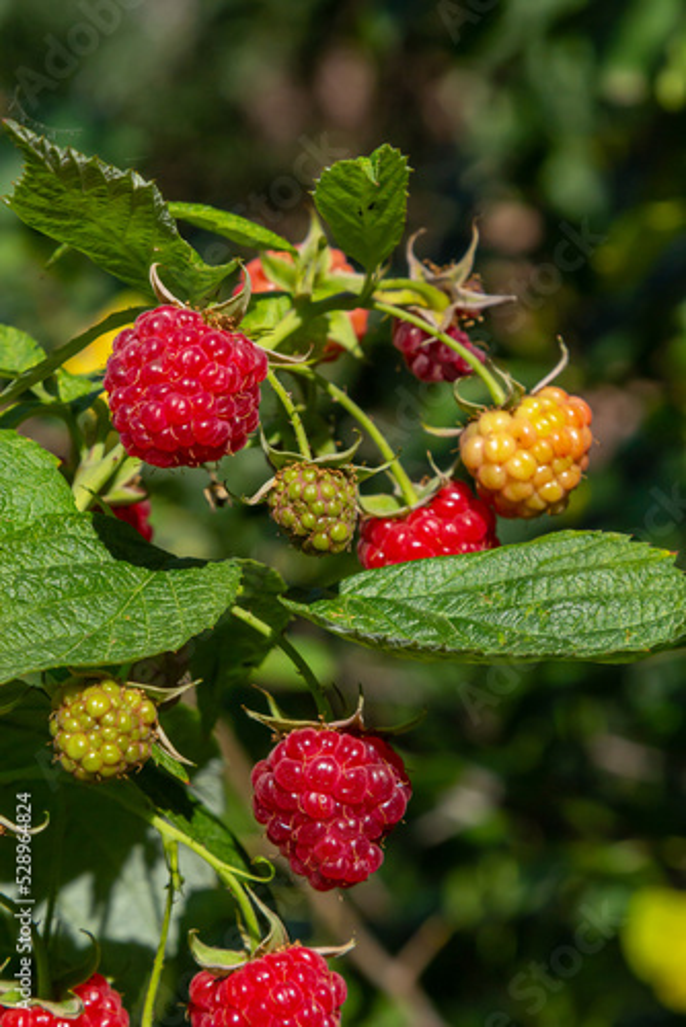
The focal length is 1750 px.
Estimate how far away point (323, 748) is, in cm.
21.3
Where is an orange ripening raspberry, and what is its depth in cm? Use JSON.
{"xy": [528, 452], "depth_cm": 22.8}
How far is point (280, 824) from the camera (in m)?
0.215
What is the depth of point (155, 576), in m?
0.201
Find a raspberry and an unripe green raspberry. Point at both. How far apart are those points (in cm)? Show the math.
Raspberry: pixel (183, 389), depth ≈ 20.1 cm
Unripe green raspberry: pixel (101, 728), depth ≈ 19.3 cm
Gap across the image ≈ 3.9 cm
Depth gap = 20.1 − 19.3 = 0.8 cm
Distance = √(gap across the image² + depth gap²) = √(3.9² + 0.8²) = 4.0 cm
